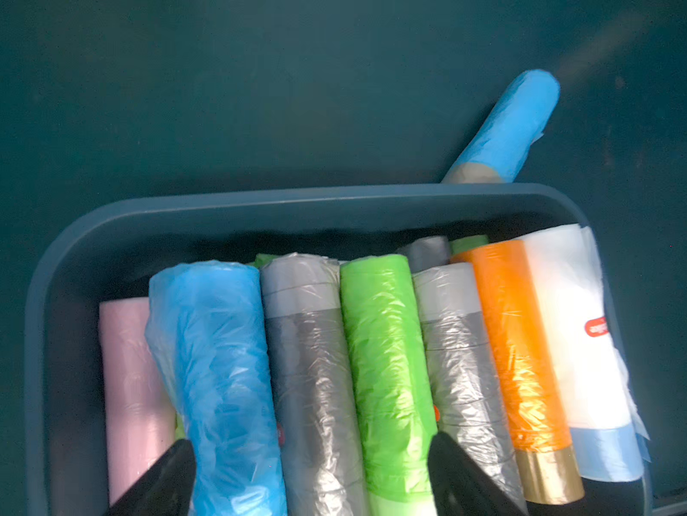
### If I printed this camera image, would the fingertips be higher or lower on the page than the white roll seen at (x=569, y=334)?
Lower

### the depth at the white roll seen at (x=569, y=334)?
About 18 centimeters

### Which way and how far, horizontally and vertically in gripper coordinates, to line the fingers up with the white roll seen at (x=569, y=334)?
Right 16 centimeters / down 2 centimeters

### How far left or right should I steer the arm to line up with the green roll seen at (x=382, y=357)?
Right 4 centimeters

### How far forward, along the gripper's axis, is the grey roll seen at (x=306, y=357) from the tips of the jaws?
About 5 centimeters

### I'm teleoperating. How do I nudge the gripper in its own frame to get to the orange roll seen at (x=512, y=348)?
Right 12 centimeters / down 3 centimeters / forward 7 centimeters

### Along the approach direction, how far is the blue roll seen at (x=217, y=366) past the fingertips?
About 4 centimeters

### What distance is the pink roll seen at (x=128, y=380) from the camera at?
About 16 centimeters

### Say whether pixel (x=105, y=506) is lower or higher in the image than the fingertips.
Lower

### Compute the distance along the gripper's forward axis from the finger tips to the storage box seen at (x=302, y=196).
About 10 centimeters

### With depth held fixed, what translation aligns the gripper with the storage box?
Left 0 centimeters / up 5 centimeters

